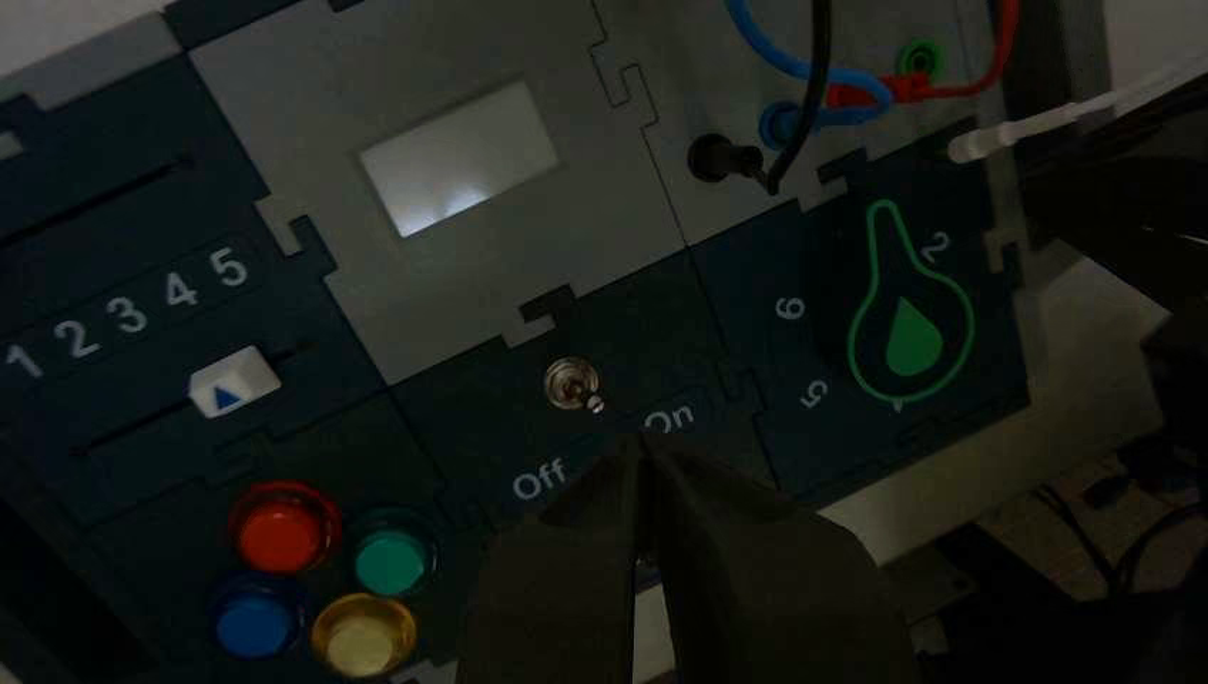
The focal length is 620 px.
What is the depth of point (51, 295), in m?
0.154
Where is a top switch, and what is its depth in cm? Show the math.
Position in the image: (570, 386)
Opposite edges: (544, 384), (600, 384)
Apparent size = 600 - 544 = 56 px
True size: about 1.7 cm
Distance = focal length * true size / apparent size = 620 * 1.7 / 56 = 18.8 cm
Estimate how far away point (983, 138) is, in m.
0.183
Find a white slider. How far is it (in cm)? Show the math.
Position in the image: (231, 382)
Opposite edges: (219, 359), (242, 405)
Apparent size = sqrt((242 - 219)^2 + (405 - 359)^2) = 51 px
True size: about 1.4 cm
Distance = focal length * true size / apparent size = 620 * 1.4 / 51 = 17.0 cm
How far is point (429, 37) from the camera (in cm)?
15.3
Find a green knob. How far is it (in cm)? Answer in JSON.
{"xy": [912, 335], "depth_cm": 17.8}
